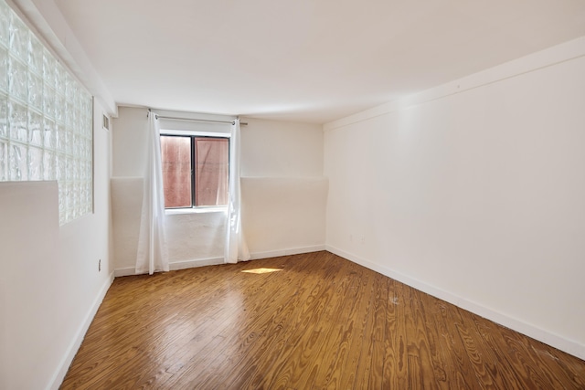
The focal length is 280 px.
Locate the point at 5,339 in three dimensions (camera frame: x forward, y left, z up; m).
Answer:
(1.16, 1.21, -0.61)

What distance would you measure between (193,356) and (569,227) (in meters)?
2.98

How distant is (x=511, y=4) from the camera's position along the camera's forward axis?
1.59 meters

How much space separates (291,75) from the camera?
2.65m

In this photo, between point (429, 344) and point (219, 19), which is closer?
point (219, 19)

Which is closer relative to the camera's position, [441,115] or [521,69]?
[521,69]

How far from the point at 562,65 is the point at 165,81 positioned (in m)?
3.43

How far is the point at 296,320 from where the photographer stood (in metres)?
2.56

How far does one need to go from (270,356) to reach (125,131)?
3.43m

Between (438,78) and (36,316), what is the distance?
357cm

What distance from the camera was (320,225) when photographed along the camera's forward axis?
5.09 meters

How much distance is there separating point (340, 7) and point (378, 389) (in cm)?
231

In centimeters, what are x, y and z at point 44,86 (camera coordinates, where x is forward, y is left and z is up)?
(165, 148, 65)

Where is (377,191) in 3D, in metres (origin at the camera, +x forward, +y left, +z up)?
(3.91, -1.21, 0.05)

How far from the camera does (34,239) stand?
142 cm

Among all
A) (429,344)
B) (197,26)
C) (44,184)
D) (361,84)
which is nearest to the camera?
(44,184)

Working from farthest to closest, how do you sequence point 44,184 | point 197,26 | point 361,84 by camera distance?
point 361,84 > point 197,26 > point 44,184

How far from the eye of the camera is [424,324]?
2475 mm

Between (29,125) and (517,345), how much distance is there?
3.59 m

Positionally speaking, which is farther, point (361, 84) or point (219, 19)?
point (361, 84)

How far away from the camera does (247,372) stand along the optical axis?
6.07 ft

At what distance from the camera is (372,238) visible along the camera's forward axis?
4027mm

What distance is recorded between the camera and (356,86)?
2.96m
